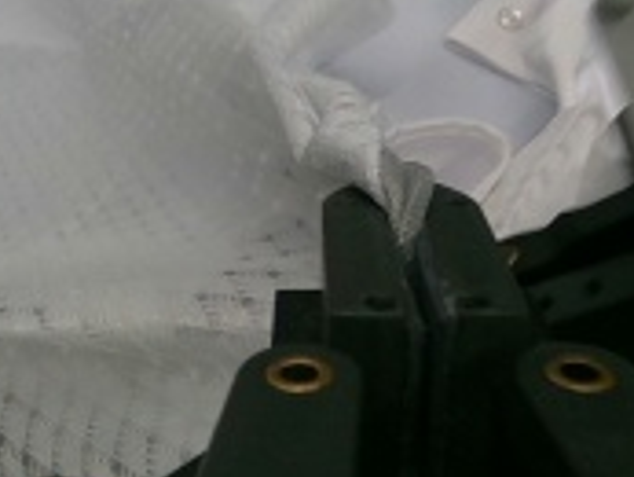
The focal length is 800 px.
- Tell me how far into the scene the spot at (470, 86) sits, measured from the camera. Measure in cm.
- Approximately 31.3 cm.
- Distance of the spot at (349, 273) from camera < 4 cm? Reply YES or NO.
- NO.
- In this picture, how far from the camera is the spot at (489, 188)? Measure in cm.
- Approximately 27.3 cm.
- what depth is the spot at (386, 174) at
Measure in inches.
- Approximately 4.0 in.
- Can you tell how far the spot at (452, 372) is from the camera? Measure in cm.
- Approximately 7.6 cm.
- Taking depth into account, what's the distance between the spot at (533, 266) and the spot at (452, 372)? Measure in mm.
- Approximately 95 mm.
